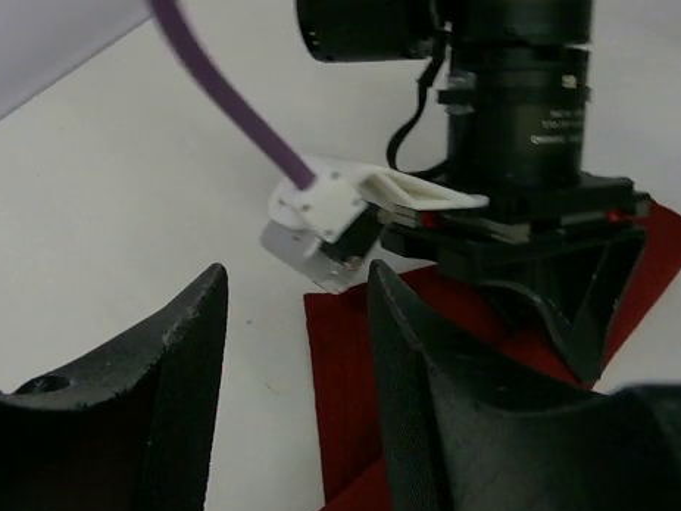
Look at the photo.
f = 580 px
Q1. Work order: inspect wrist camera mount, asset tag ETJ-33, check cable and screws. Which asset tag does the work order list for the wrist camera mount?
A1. The work order lists asset tag ETJ-33.

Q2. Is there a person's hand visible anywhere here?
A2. No, none is visible.

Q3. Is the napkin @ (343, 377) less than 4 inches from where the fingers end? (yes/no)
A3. No

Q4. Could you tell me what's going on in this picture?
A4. A black robotic arm with a white camera mount and a purple cable reaches down to a dark red cloth on a white surface, seen from between two black gripper fingers.

